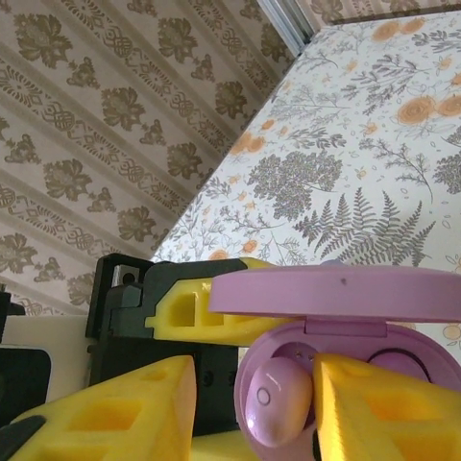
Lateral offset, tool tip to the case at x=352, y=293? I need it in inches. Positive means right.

0.7

